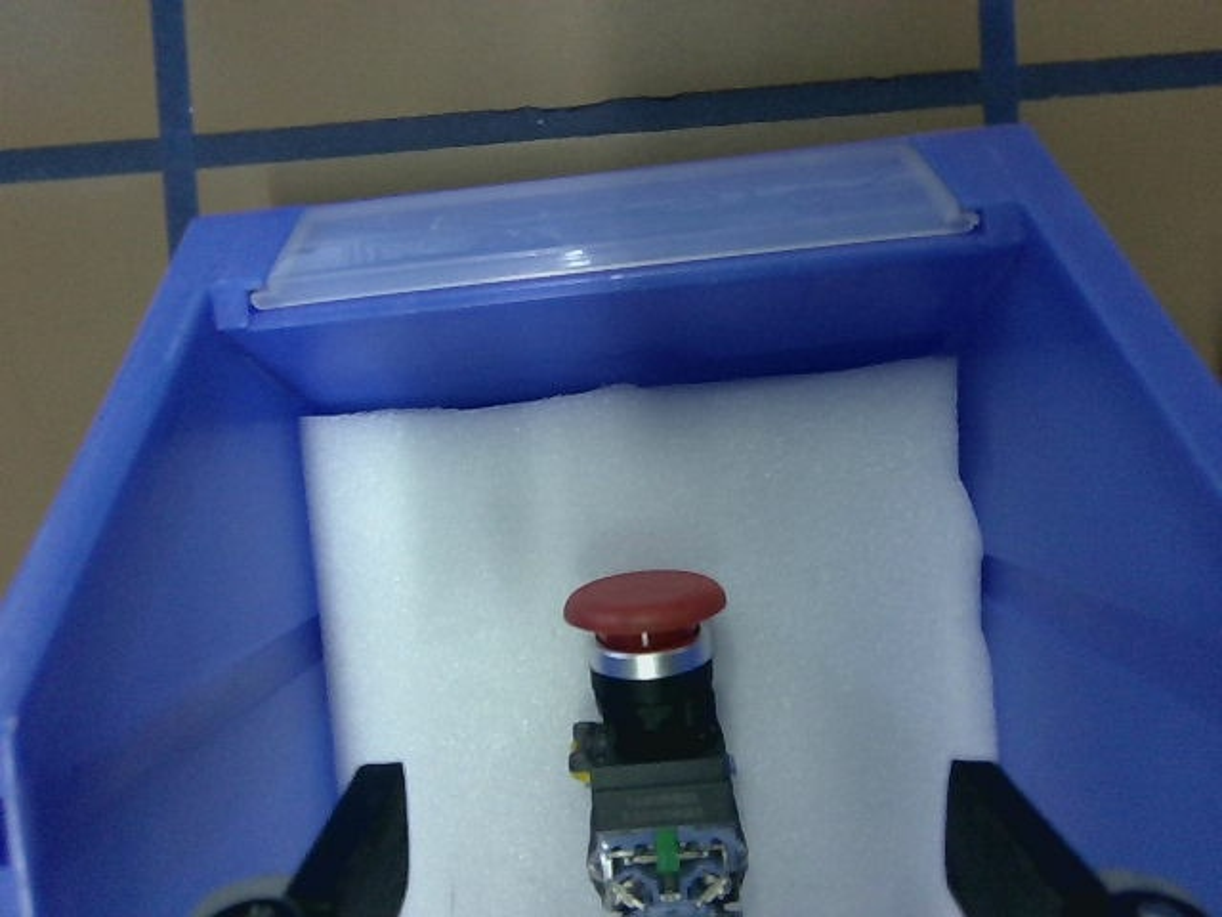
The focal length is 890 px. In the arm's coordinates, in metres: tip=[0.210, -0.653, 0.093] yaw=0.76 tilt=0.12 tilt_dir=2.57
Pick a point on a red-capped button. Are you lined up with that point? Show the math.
Red-capped button: pixel (646, 610)
Spot straight below the gripper: (677, 713)
Error right in the picture ≈ -0.006 m
Error up in the picture ≈ 0.025 m
Picture right, in the arm's axes = (cos(yaw), sin(yaw)) = (cos(0.76), sin(0.76)) = (0.725, 0.689)
Picture up, in the arm's axes = (-sin(yaw), cos(yaw)) = (-0.689, 0.725)
Move = error right * picture right + error up * picture up = -0.006 * (0.725, 0.689) + 0.025 * (-0.689, 0.725) = (-0.022, 0.014) m
Goal = tip + move = (0.210, -0.653) + (-0.022, 0.014) = (0.188, -0.639) m
Distance to move = sqrt((-0.022)^2 + 0.014^2) = 0.026 m
Lined up (within 0.02 m)? 0.026 >= 0.02, so no
